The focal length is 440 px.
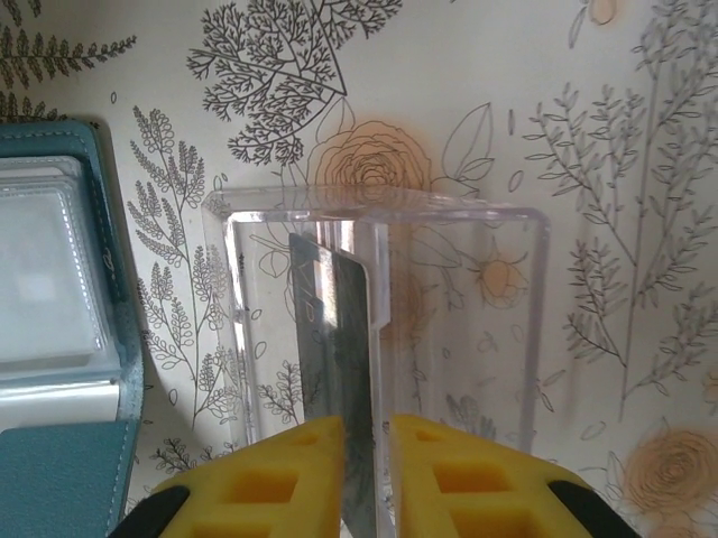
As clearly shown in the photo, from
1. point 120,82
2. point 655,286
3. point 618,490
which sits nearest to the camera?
point 120,82

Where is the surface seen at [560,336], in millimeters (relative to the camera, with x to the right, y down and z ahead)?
(73, 25, 161)

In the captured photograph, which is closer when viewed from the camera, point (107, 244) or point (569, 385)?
point (107, 244)

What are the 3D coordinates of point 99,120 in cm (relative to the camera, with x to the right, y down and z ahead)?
(-8.1, -4.6, 13.3)

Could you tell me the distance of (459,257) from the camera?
151mm

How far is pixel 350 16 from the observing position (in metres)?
0.130

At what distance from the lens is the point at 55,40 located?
12.7 cm

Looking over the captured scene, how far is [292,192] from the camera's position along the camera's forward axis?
13.9cm

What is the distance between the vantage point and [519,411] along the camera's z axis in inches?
6.62

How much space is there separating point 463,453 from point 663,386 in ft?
0.462

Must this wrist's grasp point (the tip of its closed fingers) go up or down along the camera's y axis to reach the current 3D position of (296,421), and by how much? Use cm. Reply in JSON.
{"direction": "down", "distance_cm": 2.1}

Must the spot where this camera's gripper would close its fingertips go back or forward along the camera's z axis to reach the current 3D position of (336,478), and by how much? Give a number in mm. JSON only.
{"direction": "back", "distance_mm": 22}

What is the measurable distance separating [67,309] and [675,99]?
208 millimetres

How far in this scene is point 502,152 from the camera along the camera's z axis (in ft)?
0.470

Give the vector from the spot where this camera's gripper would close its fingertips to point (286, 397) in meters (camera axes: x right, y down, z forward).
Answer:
(-0.029, 0.011, 0.065)

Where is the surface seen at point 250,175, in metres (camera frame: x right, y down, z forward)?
(-0.036, -0.030, 0.140)

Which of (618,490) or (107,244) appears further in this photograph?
(618,490)

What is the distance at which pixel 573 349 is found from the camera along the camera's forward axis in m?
0.163

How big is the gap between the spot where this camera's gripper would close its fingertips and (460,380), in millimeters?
78

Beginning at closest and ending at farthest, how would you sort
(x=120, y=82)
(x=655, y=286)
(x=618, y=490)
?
1. (x=120, y=82)
2. (x=655, y=286)
3. (x=618, y=490)

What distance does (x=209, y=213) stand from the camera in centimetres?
14.0

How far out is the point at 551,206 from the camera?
0.488ft

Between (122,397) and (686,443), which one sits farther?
(686,443)

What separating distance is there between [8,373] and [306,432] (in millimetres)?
120

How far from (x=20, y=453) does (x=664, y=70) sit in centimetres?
24.0

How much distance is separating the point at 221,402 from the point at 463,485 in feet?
0.365

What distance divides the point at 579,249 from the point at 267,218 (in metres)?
0.107
